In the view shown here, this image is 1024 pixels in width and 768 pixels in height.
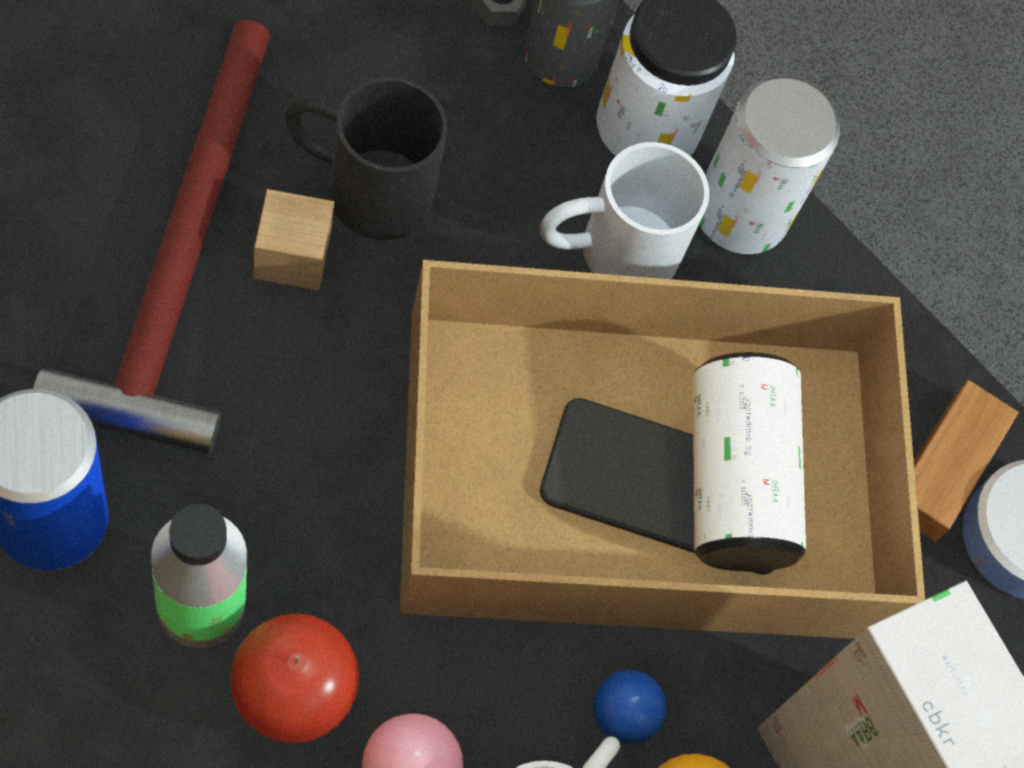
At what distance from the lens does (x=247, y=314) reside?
3.817 feet

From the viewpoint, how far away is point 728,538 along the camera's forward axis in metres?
1.073

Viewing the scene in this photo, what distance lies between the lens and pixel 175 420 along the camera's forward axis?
3.606 feet

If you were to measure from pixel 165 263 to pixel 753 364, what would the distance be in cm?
36.9

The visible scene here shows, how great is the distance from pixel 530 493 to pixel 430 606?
103 millimetres

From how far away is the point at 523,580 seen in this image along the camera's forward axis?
103.7 cm

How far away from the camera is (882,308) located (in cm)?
115.4

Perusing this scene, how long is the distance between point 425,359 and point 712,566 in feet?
0.708

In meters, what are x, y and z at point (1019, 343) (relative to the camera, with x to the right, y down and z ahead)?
(0.561, -0.045, 2.026)

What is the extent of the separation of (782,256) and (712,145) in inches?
3.72

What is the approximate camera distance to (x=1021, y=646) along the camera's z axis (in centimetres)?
114.5

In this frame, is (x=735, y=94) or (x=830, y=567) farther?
(x=735, y=94)

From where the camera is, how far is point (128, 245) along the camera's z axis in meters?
1.171

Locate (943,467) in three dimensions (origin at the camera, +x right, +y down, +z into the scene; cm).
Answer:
(27.3, 5.3, 116.0)

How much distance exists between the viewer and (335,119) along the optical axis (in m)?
1.147

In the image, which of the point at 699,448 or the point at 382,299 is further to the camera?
the point at 382,299

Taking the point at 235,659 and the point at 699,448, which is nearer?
the point at 235,659
